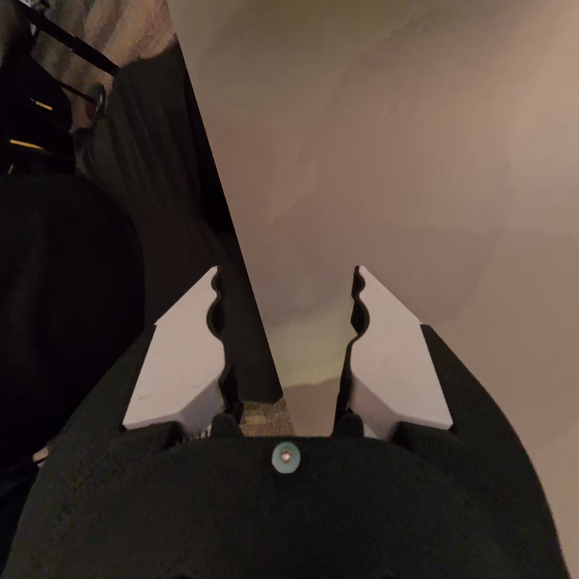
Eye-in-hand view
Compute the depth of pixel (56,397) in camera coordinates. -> 27.2cm
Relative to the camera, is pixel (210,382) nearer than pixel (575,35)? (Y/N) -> Y
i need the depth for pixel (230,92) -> 24.7cm
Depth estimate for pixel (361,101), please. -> 18.4cm
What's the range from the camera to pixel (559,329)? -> 13.6cm
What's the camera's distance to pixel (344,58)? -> 18.9cm
